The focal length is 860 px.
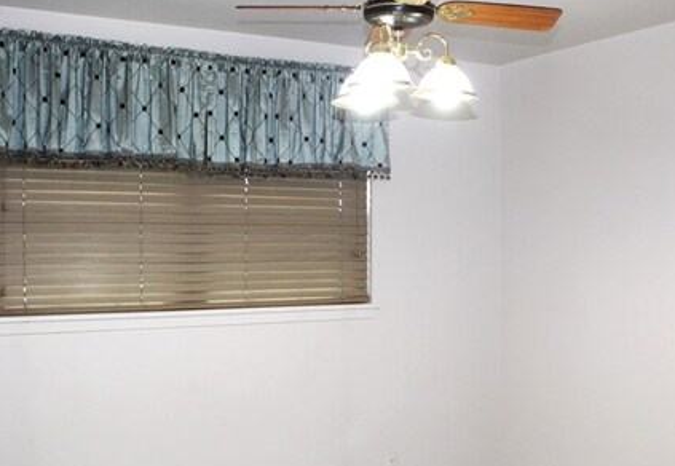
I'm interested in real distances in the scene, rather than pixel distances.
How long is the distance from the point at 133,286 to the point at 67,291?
0.30 metres

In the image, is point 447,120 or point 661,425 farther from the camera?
point 447,120

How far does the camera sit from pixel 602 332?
4.40m

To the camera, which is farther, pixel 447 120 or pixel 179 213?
pixel 447 120

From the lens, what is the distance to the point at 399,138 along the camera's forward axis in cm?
473

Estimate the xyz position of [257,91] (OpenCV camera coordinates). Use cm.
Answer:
(-39, -69, 425)

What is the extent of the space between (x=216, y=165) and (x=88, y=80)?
0.70 metres

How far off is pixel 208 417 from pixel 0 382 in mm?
987

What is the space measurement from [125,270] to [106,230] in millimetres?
210

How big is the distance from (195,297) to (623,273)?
214cm

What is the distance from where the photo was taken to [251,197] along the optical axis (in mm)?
4347

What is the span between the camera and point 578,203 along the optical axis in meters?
4.56

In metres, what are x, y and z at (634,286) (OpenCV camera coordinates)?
(1.47, 0.27, 4.25)

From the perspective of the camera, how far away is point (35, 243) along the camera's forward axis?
385 centimetres

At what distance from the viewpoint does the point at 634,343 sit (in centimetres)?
423

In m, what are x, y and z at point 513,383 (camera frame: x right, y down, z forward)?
(1.01, 0.87, 4.92)

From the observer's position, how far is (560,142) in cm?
467

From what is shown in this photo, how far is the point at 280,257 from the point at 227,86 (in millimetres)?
904

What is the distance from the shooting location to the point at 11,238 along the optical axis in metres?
3.80

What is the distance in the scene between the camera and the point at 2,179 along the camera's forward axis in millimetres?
3791
